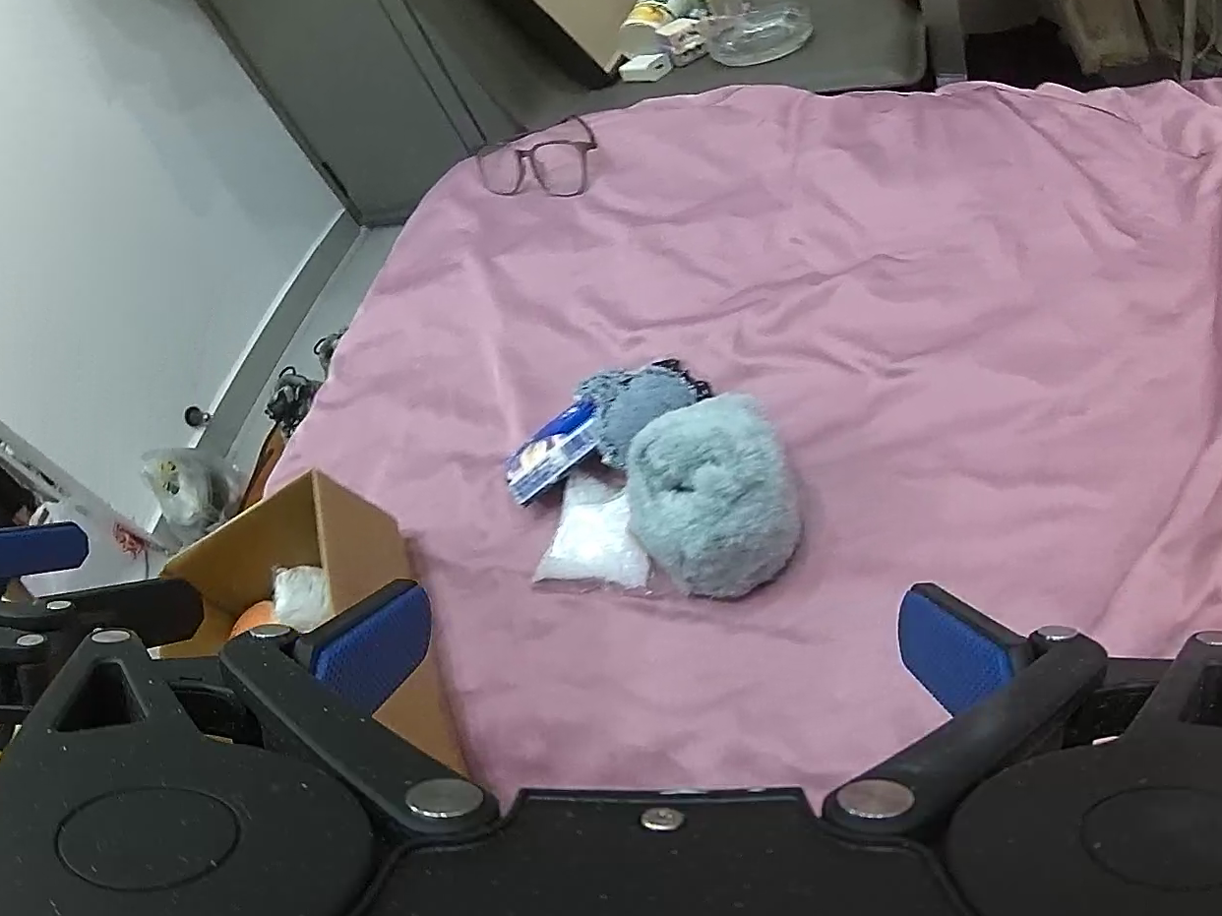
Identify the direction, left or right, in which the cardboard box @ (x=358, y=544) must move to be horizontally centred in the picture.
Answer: right
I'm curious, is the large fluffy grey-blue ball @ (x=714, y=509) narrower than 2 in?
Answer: nope
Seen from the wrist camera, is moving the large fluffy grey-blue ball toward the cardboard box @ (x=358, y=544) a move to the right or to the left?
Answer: left
